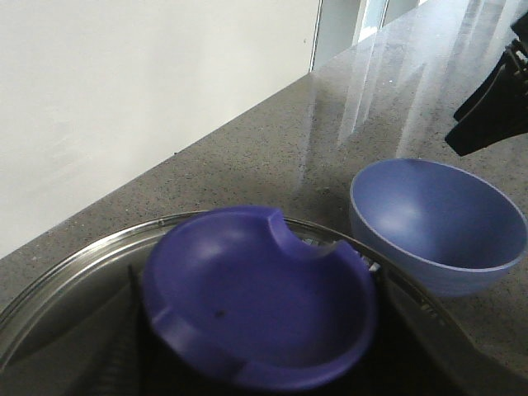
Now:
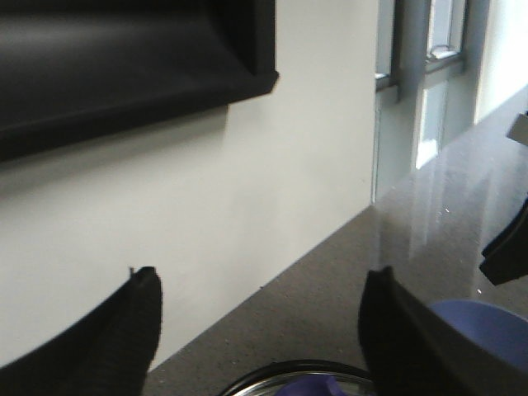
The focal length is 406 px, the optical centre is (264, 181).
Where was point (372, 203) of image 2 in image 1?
[310, 72]
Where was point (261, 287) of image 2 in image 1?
[175, 153]
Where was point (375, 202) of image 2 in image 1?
[314, 71]
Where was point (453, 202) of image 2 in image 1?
[397, 74]
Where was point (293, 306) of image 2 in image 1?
[213, 173]
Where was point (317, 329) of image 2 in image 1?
[240, 197]
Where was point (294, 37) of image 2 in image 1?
out of view
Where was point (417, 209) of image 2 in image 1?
[358, 79]
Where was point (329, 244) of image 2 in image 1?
[260, 111]
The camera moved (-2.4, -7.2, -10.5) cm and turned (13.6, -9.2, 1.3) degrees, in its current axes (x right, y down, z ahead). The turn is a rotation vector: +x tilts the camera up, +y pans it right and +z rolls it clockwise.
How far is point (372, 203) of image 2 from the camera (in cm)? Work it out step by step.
Same point in image 1: (310, 72)
Lens distortion: small
Corrected for the turn = (310, 72) rotated by (-13.6, 9.2, -1.3) degrees = (374, 168)
Parallax in y = 168 - 203 = -35 px
Pixels from centre = 168 - 181 = -13 px
Depth = (focal length × move down - pixels from centre × move ahead) / parallax = (406 × (-7.2) - (-13) × (-10.5)) / (-35) = (-2923.2 - 136.5) / (-35) = -3059.7 / (-35) = 87.4 cm
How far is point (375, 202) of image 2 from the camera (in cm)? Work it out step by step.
Same point in image 1: (314, 71)
Lens distortion: small
Corrected for the turn = (314, 71) rotated by (-13.6, 9.2, -1.3) degrees = (378, 166)
Parallax in y = 166 - 202 = -36 px
Pixels from centre = 166 - 181 = -15 px
Depth = (focal length × move down - pixels from centre × move ahead) / parallax = (406 × (-7.2) - (-15) × (-10.5)) / (-36) = (-2923.2 - 157.5) / (-36) = -3080.7 / (-36) = 85.6 cm
